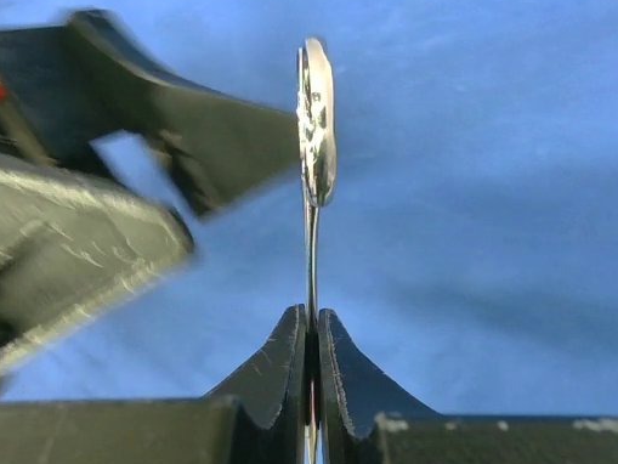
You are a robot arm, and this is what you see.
From the camera's viewpoint, the closer of the point at <498, 277> and the point at <176, 0> is the point at <498, 277>.
Of the point at <573, 146> and the point at <196, 306>, the shallower in depth is the point at <573, 146>.
The picture puts the point at <241, 173> at a depth of 7.6 inches.
